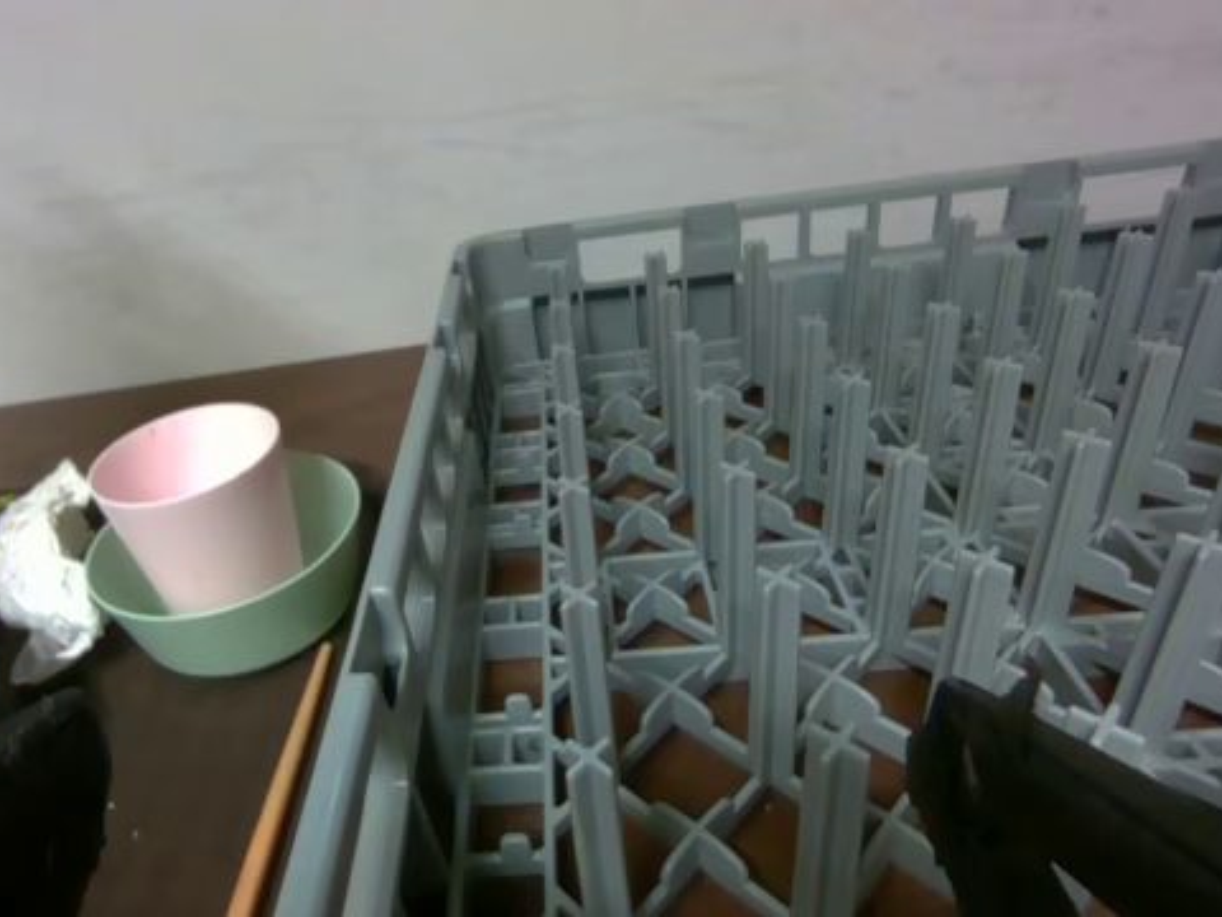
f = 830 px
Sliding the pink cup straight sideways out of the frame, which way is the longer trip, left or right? right
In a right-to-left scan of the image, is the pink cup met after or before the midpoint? after
